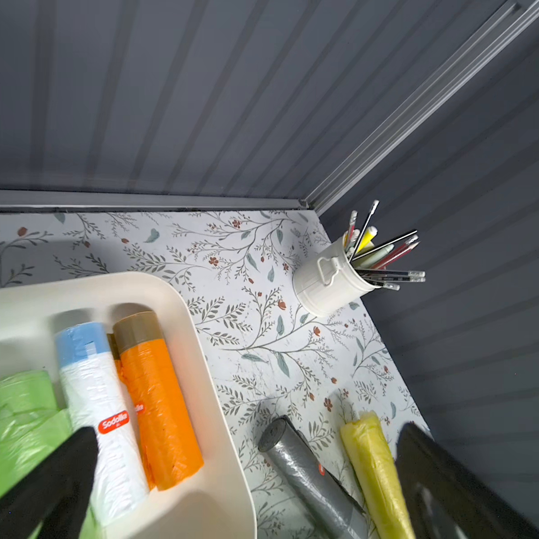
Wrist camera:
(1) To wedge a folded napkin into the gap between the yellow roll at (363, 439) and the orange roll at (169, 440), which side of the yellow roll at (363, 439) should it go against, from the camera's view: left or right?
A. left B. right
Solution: A
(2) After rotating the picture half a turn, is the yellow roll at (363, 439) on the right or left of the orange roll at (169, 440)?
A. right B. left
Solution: B
